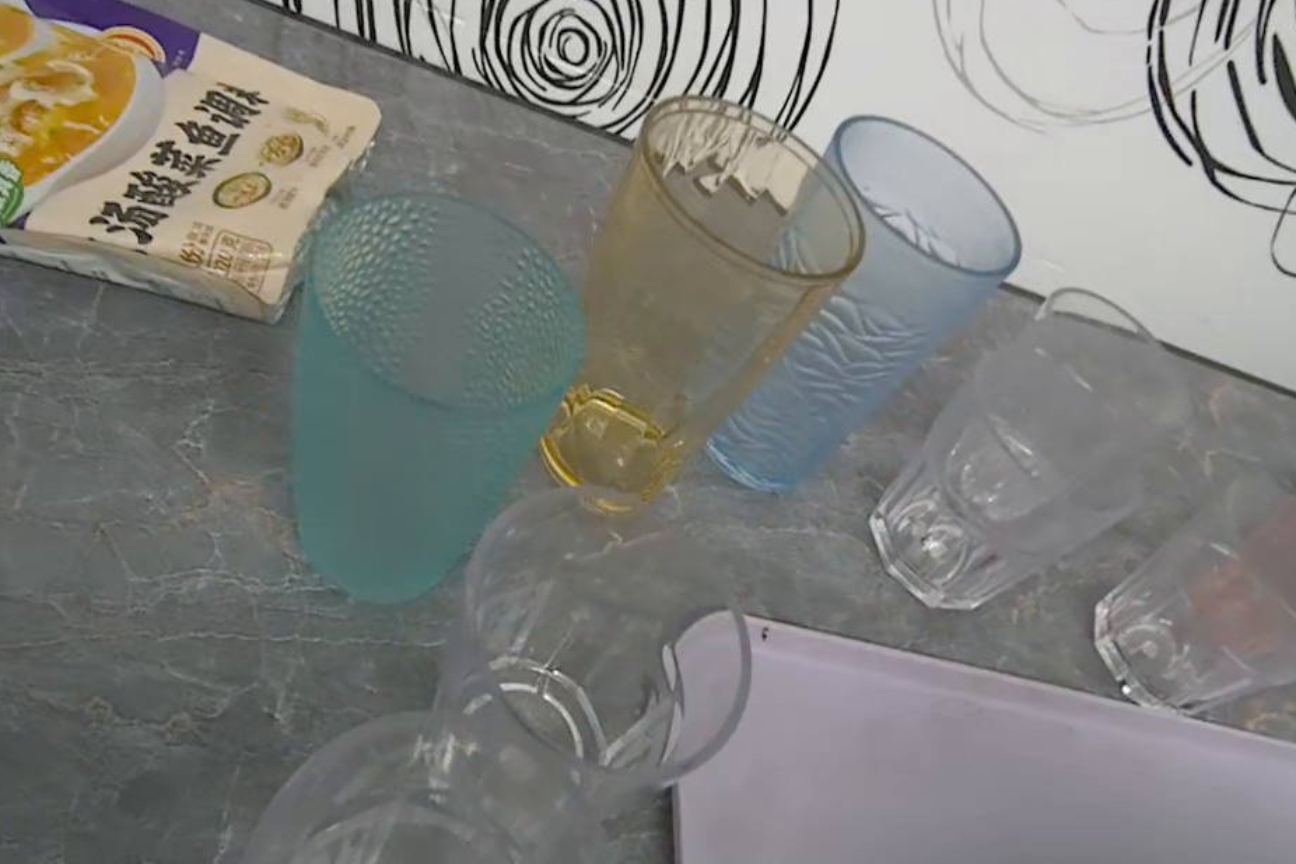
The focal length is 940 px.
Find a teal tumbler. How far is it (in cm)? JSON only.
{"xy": [407, 486], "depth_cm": 26.9}
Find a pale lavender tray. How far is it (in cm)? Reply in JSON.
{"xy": [948, 842], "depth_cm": 36.7}
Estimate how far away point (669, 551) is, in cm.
39.0
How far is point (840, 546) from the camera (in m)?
0.441
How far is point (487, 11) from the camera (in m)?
0.547
